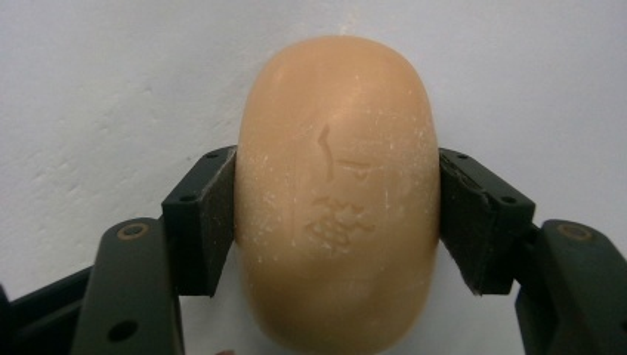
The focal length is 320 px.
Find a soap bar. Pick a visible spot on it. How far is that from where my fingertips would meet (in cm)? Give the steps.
Where the fingertips would meet: pixel (327, 163), depth ≈ 10.8 cm
Soap bar: pixel (337, 170), depth ≈ 7.5 cm
Ahead = object depth − fingertip depth = 7.5 − 10.8 = -3.3 cm
Right of the fingertips ≈ 0.1 cm
Down from the fingertips ≈ 0.3 cm
Total distance = √(ahead² + right² + down²) = √((-3.3)² + 0.1² + 0.3²) = 3.3 cm
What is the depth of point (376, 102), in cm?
7.8
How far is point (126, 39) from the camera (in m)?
0.112
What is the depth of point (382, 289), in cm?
7.7
